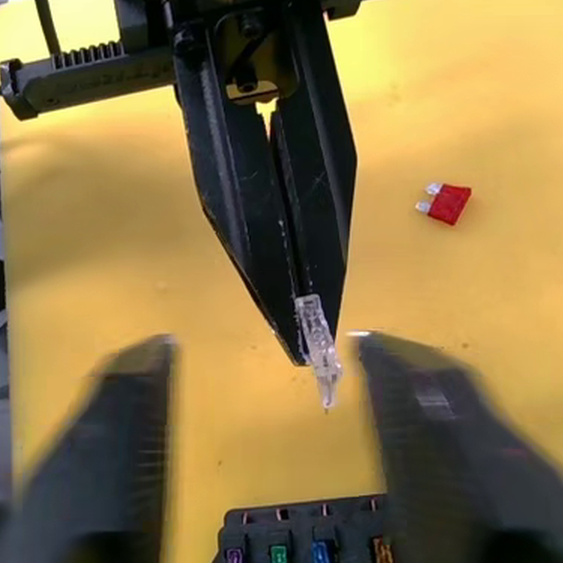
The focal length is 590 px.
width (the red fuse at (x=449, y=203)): 0.7 inches
